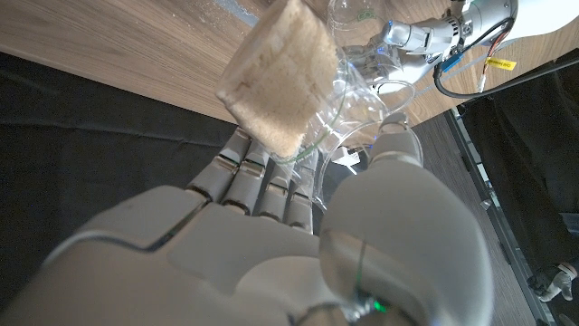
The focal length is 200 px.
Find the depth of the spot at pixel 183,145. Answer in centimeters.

Roughly 46.5 cm.

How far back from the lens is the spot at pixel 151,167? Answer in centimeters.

Maybe 40.8 cm.

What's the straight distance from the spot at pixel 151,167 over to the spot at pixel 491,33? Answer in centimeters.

About 54.8 cm, straight-line.

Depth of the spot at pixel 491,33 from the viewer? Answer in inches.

About 8.3 in.

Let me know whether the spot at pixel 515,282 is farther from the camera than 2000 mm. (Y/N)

N

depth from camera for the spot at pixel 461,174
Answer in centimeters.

Estimated at 145.1 cm.

